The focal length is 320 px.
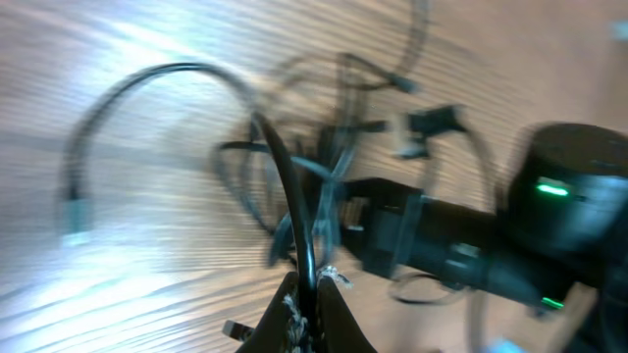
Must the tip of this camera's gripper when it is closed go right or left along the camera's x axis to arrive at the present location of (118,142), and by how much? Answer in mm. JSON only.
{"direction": "left", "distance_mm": 122}

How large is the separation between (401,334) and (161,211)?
0.411 metres

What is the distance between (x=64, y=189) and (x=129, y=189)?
0.034 metres

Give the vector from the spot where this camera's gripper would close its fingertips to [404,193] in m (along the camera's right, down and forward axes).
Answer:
(0.066, -0.022, 0.136)

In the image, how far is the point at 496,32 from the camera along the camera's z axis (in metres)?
0.420

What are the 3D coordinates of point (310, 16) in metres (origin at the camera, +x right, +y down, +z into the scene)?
(-0.003, -0.129, 0.254)

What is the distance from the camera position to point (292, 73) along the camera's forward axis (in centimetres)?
25.8

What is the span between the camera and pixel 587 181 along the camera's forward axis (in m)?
0.159

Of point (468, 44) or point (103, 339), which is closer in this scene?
point (103, 339)

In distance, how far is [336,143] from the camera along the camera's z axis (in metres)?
0.304

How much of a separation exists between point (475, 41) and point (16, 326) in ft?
1.662

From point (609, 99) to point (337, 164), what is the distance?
834 mm

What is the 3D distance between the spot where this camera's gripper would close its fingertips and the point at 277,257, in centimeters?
20.2

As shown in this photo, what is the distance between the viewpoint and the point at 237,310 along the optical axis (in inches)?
11.31

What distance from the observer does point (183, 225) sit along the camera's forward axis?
0.237 m

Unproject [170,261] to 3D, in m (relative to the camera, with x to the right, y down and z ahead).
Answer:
(-0.108, 0.063, 0.238)

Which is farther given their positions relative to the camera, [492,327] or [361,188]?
[492,327]

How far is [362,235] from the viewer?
0.802 feet

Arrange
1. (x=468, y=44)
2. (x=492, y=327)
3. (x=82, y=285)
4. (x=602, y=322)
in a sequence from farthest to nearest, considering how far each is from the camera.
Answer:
(x=492, y=327) > (x=468, y=44) > (x=82, y=285) > (x=602, y=322)

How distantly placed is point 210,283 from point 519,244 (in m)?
0.231

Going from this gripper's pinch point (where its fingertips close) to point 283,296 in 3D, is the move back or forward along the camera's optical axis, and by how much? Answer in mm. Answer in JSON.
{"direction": "back", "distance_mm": 18}

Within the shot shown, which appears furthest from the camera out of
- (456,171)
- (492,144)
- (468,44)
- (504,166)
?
(504,166)

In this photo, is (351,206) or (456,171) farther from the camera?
(456,171)

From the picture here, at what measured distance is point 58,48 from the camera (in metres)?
0.170

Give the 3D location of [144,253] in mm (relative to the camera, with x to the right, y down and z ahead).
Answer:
(-121, 54, 225)

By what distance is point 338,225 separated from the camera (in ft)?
0.878

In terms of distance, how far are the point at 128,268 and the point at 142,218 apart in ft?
0.123
